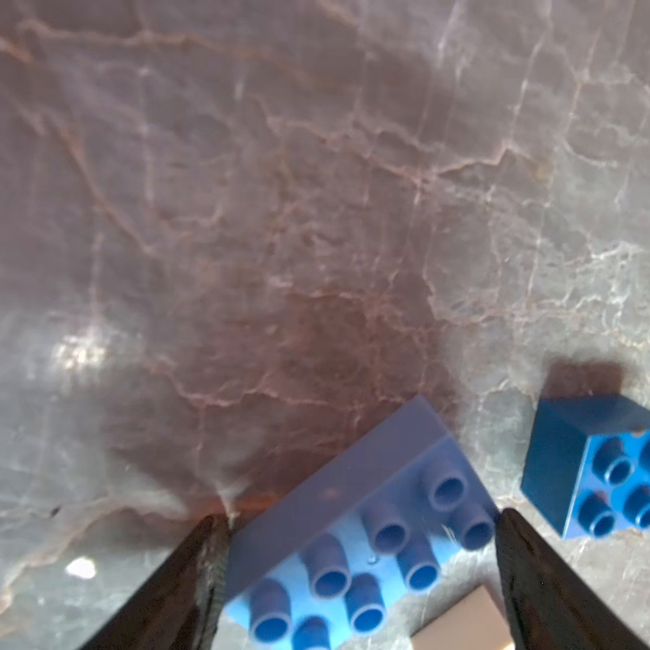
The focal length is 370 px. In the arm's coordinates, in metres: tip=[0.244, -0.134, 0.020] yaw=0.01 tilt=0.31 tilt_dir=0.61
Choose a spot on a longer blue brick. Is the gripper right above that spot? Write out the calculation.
Longer blue brick: at (327, 494)
Going straight down, the gripper lands at: (361, 530)
Offset right in the image ~ -0.009 m
Offset up in the image ~ 0.011 m
Image right, in the arm's axes = (cos(yaw), sin(yaw)) = (cos(0.01), sin(0.01)) = (1.000, 0.010)
Image up, in the arm's axes = (-sin(yaw), cos(yaw)) = (-0.010, 1.000)
Move = offset right * image right + offset up * image up = -0.009 * (1.000, 0.010) + 0.011 * (-0.010, 1.000) = (-0.009, 0.011) m
Target = tip + move = (0.244, -0.134) + (-0.009, 0.011) = (0.235, -0.123) m
Distance to move = sqrt((-0.009)**2 + 0.011**2) = 0.014 m
Lined up (within 0.02 m)? 0.014 < 0.02, so yes
